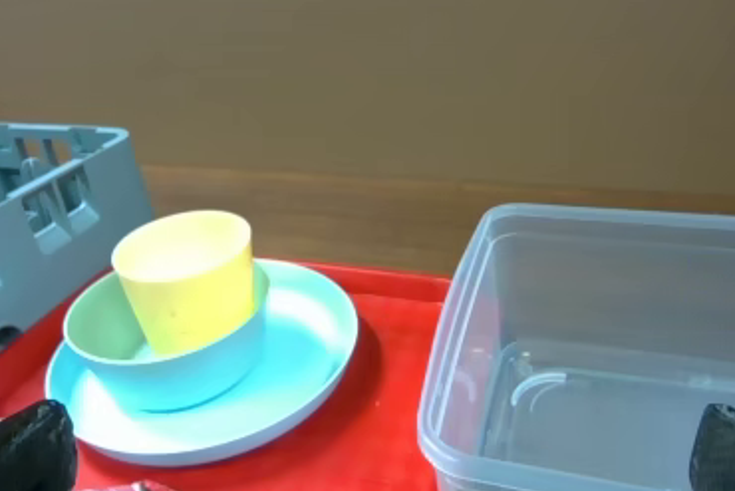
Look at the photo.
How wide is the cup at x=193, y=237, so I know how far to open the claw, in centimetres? 6.9 centimetres
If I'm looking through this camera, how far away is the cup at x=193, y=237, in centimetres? 37.2 centimetres
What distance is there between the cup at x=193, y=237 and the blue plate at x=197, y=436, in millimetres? 109 millimetres
